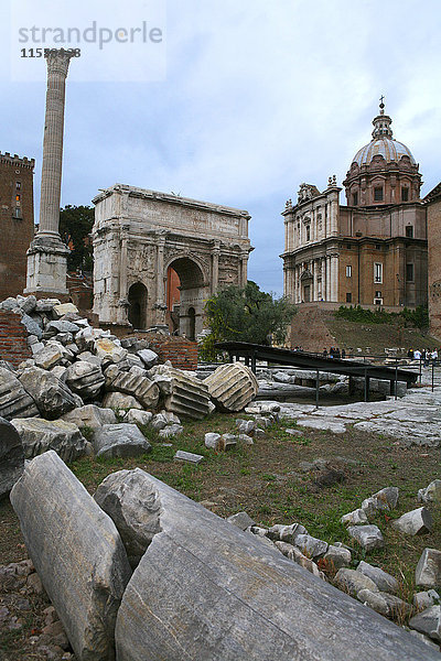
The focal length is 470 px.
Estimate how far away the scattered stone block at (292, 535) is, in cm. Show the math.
Opposite edges: (280, 533), (307, 533)
Actual size ≈ 16.6 cm
Size in the image = 307 - 280 = 27 px
Depth = focal length · actual size / size in the image = 470 · 16.6 / 27 = 289.0 cm
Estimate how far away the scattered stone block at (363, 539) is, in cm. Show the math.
Opposite edges: (348, 535), (382, 535)
Actual size ≈ 20.8 cm
Size in the image = 382 - 348 = 34 px
Depth = focal length · actual size / size in the image = 470 · 20.8 / 34 = 287.5 cm
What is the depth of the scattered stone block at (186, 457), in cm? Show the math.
Opposite edges: (174, 454), (202, 460)
Actual size ≈ 29.1 cm
Size in the image = √((202 - 174)² + (460 - 454)²) = 29 px
Depth = focal length · actual size / size in the image = 470 · 29.1 / 29 = 471.6 cm
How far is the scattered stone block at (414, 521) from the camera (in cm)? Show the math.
Opposite edges: (393, 528), (430, 513)
Actual size ≈ 26.0 cm
Size in the image = √((430 - 393)² + (528 - 513)²) = 40 px
Depth = focal length · actual size / size in the image = 470 · 26.0 / 40 = 305.5 cm
